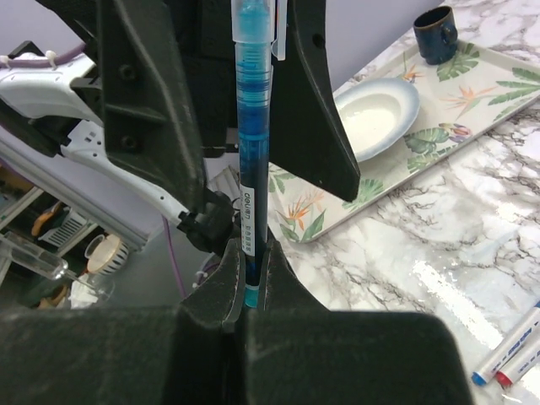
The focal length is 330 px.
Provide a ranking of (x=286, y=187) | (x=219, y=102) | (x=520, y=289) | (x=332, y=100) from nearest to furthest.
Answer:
(x=332, y=100)
(x=219, y=102)
(x=520, y=289)
(x=286, y=187)

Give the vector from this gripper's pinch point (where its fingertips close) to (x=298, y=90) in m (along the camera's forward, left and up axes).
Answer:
(0.004, -0.018, 0.072)

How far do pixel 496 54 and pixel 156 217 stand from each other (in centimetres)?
78.7

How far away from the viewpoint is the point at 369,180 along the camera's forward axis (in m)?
0.535

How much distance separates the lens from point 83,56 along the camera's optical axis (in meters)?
0.320

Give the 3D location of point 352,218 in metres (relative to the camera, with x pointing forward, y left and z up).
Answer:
(0.516, -0.124, -0.021)

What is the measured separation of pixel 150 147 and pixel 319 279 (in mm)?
390

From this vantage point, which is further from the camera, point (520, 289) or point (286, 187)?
point (286, 187)

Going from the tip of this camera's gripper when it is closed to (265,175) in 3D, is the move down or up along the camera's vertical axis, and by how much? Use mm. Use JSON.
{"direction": "up", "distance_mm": 29}

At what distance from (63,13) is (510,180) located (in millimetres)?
486

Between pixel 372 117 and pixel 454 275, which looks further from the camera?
pixel 372 117

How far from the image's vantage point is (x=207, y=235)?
50.7 cm

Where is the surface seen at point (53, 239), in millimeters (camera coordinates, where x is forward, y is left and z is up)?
(2217, 1480, -235)

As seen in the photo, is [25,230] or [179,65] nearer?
[179,65]

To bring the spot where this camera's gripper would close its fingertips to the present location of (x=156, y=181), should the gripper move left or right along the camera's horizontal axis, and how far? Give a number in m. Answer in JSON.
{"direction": "left", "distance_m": 0.038}

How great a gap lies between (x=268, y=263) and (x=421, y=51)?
65.4 cm

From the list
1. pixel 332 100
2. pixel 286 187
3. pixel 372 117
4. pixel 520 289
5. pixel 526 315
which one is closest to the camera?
pixel 332 100

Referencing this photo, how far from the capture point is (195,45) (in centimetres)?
16.0

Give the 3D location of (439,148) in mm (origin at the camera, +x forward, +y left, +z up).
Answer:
(494, -250, 83)

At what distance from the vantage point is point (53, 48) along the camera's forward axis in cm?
58.7

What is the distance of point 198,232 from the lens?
506mm

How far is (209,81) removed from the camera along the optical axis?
0.165m

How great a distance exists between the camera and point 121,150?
0.143m

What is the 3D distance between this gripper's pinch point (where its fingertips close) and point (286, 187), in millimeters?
503

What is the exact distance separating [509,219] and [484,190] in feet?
0.173

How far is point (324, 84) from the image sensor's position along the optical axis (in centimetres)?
14.5

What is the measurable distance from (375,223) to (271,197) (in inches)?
9.31
